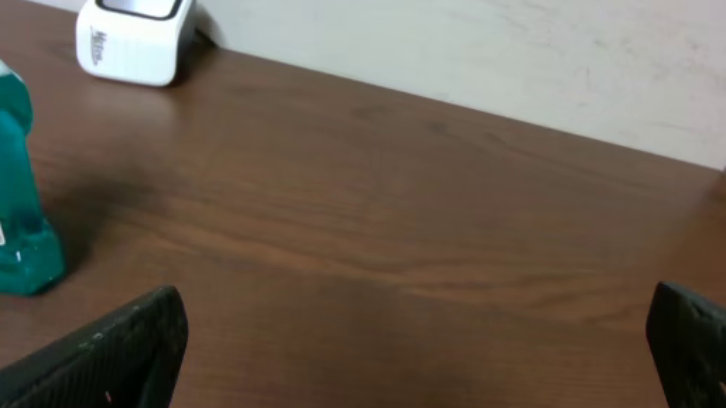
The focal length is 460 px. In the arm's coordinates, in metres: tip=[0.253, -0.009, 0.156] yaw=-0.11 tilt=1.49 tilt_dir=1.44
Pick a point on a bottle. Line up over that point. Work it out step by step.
Bottle: pixel (12, 246)
Spot straight below the gripper: below the picture
Error right in the picture ≈ -0.175 m
Error up in the picture ≈ 0.107 m
Picture right, in the arm's axes = (cos(yaw), sin(yaw)) = (cos(-0.11), sin(-0.11)) = (0.994, -0.110)
Picture up, in the arm's axes = (-sin(yaw), cos(yaw)) = (0.110, 0.994)
Move = error right * picture right + error up * picture up = -0.175 * (0.994, -0.110) + 0.107 * (0.110, 0.994) = (-0.162, 0.126) m
Target = tip + move = (0.253, -0.009) + (-0.162, 0.126) = (0.091, 0.117) m
Length of the move = sqrt((-0.162)^2 + 0.126^2) = 0.205 m
Lined up before moving (within 0.02 m)? 0.205 >= 0.02, so no
